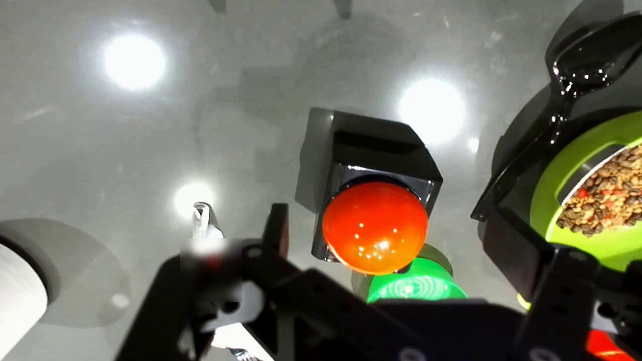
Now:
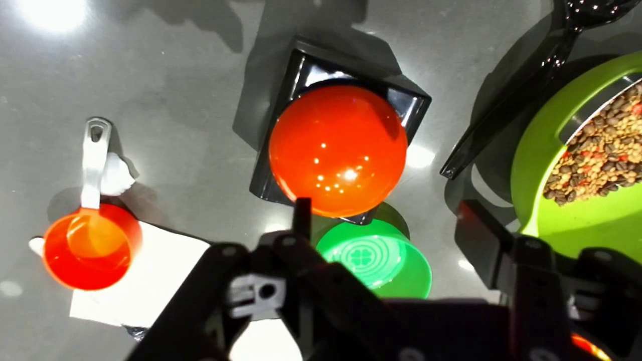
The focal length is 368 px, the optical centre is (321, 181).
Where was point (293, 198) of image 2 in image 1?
[344, 263]
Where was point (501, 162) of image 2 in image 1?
[526, 204]
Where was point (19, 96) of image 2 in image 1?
[146, 193]
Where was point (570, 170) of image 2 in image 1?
[592, 207]
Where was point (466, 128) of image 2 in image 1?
[488, 180]
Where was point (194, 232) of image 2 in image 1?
hidden
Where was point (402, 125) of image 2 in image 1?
[421, 202]
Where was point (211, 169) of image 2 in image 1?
hidden
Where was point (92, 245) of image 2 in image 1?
hidden
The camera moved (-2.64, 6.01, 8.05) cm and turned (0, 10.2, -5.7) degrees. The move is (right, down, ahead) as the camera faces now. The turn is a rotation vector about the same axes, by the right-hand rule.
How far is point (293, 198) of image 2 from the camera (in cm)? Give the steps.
In image 1: (344, 263)
Lens distortion: small
With the camera's turn undone = (344, 263) rotated by (0, -10.2, 5.7) degrees = (270, 262)
Parallax in y = 262 - 198 = 64 px
Pixels from centre = 262 - 181 = 81 px
Depth = (focal length * move down - pixels from centre * move ahead) / parallax = (368 * 6.01 - 81 * 8.05) / 64 = (2211.68 - 652.05) / 64 = 1559.63 / 64 = 24.4 cm
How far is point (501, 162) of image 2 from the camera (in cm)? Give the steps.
In image 1: (526, 204)
Lens distortion: small
With the camera's turn undone = (526, 204) rotated by (0, -10.2, 5.7) degrees = (444, 218)
Parallax in x = 444 - 501 = -57 px
Pixels from centre = 444 - 321 = 123 px
Depth = (focal length * move right - pixels from centre * move ahead) / parallax = (368 * (-2.64) - 123 * 8.05) / (-57) = (-971.52 - 990.15) / (-57) = -1961.67 / (-57) = 34.4 cm
